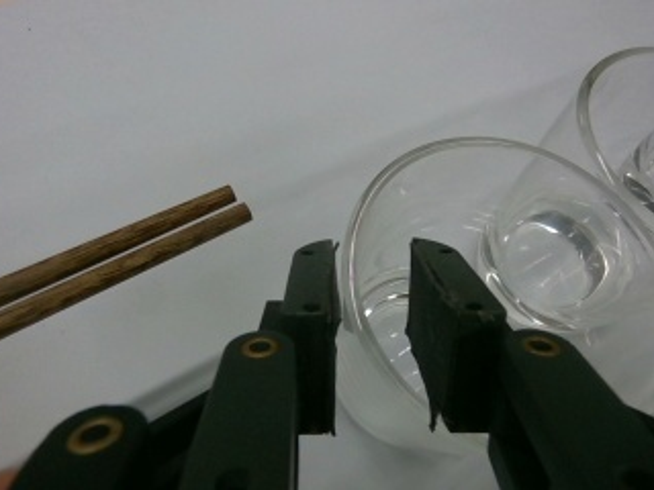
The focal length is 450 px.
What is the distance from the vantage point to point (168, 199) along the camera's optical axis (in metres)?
0.189

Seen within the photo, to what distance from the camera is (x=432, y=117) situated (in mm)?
224

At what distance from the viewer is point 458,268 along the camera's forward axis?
0.293 feet

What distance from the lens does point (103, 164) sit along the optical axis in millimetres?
193

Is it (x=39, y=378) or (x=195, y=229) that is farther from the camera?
(x=39, y=378)

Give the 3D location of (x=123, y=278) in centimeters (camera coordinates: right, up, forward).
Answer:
(-4.4, -0.7, 9.6)

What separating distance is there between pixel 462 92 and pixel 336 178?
0.091m

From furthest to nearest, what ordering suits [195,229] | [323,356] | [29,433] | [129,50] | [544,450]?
[129,50]
[29,433]
[195,229]
[323,356]
[544,450]

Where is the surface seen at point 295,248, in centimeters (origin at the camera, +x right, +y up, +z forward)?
(-1.3, -0.1, 18.4)

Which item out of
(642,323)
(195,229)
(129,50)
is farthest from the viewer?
(129,50)

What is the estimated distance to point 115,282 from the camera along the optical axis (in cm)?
9.5

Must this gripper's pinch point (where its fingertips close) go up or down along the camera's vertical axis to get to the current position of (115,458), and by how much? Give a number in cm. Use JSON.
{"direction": "down", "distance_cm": 1.8}

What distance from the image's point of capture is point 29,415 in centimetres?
14.8

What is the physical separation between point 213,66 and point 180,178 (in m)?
0.070

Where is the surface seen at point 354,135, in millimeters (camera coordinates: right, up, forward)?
(13, 53, 214)

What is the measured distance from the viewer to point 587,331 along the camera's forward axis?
17.5 centimetres

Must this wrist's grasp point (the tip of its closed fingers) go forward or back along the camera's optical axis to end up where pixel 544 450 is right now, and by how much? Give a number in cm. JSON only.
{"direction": "back", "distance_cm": 5.9}

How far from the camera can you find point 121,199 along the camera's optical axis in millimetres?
187

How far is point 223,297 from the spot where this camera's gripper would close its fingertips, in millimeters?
79

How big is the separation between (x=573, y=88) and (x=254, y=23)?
18.1 centimetres

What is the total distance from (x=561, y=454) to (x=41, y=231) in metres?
0.191

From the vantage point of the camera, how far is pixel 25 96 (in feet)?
0.676

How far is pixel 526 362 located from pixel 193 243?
0.236 ft

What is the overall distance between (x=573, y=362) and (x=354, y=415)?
4.07 inches

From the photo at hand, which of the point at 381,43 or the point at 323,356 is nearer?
the point at 323,356

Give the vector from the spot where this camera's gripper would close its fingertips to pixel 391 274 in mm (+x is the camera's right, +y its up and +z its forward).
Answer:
(14, -4, 64)
